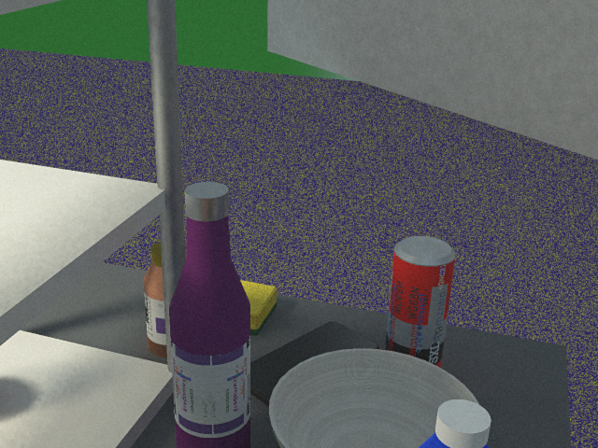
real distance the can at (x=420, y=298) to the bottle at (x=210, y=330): 20.9 centimeters.
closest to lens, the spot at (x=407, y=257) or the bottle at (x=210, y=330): The bottle at (x=210, y=330).
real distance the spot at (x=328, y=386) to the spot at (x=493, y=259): 219.0 centimeters.
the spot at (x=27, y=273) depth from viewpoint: 46.3 centimeters.
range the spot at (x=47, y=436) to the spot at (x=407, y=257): 33.1 centimeters.
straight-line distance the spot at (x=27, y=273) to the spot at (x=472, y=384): 42.4 centimeters.
